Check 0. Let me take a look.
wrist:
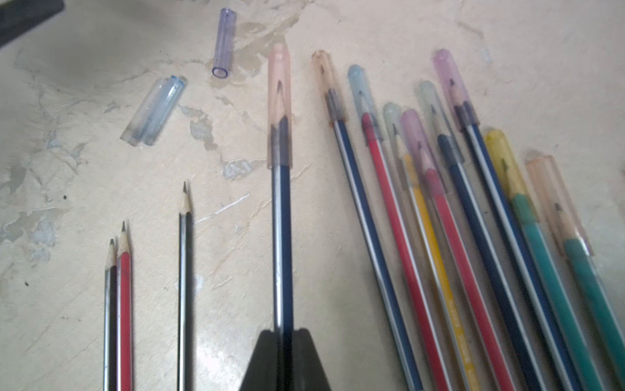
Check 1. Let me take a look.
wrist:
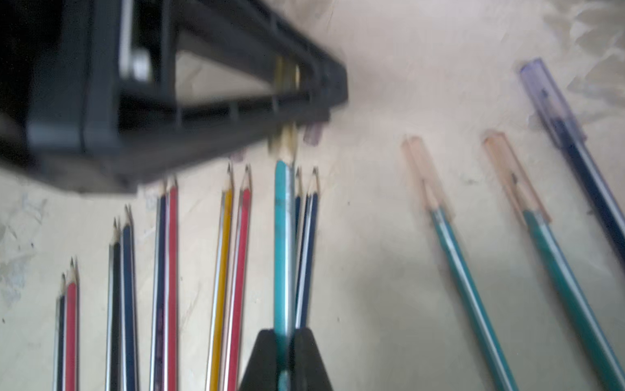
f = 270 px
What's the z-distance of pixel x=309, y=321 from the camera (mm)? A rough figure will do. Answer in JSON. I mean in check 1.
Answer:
{"value_mm": 152}
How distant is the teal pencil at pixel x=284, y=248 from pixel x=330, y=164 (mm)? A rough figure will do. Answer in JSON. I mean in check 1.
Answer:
{"value_mm": 85}
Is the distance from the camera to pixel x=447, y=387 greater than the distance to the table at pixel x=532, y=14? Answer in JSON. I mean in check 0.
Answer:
{"value": false}
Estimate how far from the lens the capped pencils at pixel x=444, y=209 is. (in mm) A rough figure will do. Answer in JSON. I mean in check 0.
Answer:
{"value_mm": 148}
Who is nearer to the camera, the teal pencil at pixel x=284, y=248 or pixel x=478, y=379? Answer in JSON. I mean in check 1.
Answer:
{"value": "teal pencil at pixel x=284, y=248"}
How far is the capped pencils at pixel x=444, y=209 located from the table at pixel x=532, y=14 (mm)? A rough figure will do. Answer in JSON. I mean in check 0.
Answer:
{"value_mm": 130}
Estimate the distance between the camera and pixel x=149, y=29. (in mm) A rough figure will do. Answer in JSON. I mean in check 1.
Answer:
{"value_mm": 72}
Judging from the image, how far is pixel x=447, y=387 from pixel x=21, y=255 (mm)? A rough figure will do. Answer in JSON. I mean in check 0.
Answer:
{"value_mm": 258}
